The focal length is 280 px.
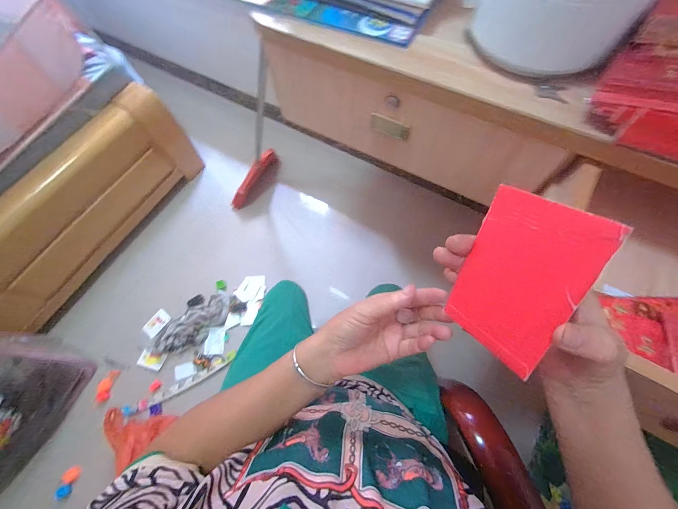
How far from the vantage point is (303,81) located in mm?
519

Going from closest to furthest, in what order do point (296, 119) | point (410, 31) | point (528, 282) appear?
point (528, 282) → point (410, 31) → point (296, 119)

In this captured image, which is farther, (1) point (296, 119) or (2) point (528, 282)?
(1) point (296, 119)

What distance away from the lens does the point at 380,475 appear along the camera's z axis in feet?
0.86

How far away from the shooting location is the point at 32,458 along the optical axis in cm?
99.0

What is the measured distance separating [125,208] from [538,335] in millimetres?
1500

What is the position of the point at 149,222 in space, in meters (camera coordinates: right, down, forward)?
(-0.893, -0.152, 1.344)

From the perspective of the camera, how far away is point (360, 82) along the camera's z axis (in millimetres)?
462

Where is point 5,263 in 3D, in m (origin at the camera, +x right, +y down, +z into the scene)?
(-1.118, 0.030, 0.955)

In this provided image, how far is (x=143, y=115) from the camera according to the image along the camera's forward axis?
1.08 m

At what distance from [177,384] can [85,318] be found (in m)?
0.56

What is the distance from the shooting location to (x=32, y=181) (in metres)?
0.94

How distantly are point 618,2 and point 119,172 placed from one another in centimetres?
144.4

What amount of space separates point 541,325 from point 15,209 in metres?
1.40

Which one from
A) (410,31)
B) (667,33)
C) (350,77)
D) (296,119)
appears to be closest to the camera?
(667,33)

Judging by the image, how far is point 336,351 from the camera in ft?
0.93

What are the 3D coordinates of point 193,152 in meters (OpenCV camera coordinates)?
(-0.681, -0.475, 1.333)

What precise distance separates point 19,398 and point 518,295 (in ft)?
4.70

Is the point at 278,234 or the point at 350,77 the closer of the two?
the point at 350,77

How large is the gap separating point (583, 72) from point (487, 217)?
301 millimetres

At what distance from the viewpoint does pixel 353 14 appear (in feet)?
1.45

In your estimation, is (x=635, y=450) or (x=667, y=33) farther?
(x=667, y=33)

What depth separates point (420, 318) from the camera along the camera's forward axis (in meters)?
0.30
